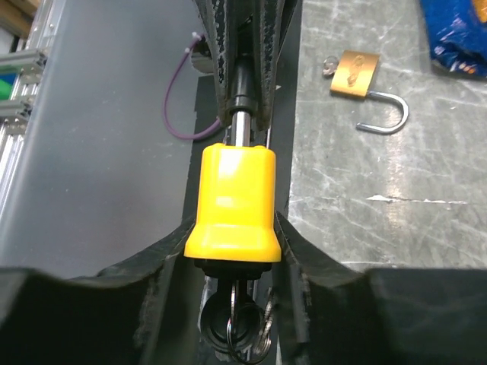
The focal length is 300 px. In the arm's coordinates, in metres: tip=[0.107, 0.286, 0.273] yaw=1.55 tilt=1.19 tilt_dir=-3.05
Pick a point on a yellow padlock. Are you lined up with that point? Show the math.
Yellow padlock: at (233, 228)
Spot straight below the gripper: (303, 252)
Gap right in the image ≈ 0.018 m (measured parallel to the ground, though from here the point appears left of the landing spot)
Gap up in the image ≈ -0.014 m (measured parallel to the ground, though from here the point appears above the landing spot)
Image right, in the arm's axes = (cos(yaw), sin(yaw)) = (cos(1.55), sin(1.55)) = (0.021, 1.000)
Image up, in the arm's axes = (-sin(yaw), cos(yaw)) = (-1.000, 0.021)
Move = gap right * image right + gap up * image up = 0.018 * (0.021, 1.000) + (-0.014) * (-1.000, 0.021) = (0.014, 0.018) m
Goal = tip + move = (0.107, 0.286) + (0.014, 0.018) = (0.121, 0.304) m
Distance to move = sqrt(0.014^2 + 0.018^2) = 0.023 m
Lined up (within 0.02 m)? 0.023 >= 0.02, so no
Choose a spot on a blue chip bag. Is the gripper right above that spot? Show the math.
Blue chip bag: at (455, 22)
Spot straight below the gripper: (303, 252)
Gap right in the image ≈ 0.207 m
Gap up in the image ≈ 0.270 m
Image right, in the arm's axes = (cos(yaw), sin(yaw)) = (cos(1.55), sin(1.55)) = (0.021, 1.000)
Image up, in the arm's axes = (-sin(yaw), cos(yaw)) = (-1.000, 0.021)
Move = gap right * image right + gap up * image up = 0.207 * (0.021, 1.000) + 0.270 * (-1.000, 0.021) = (-0.266, 0.213) m
Goal = tip + move = (0.107, 0.286) + (-0.266, 0.213) = (-0.159, 0.499) m
Distance to move = sqrt((-0.266)^2 + 0.213^2) = 0.341 m
Lined up (within 0.02 m)? 0.341 >= 0.02, so no
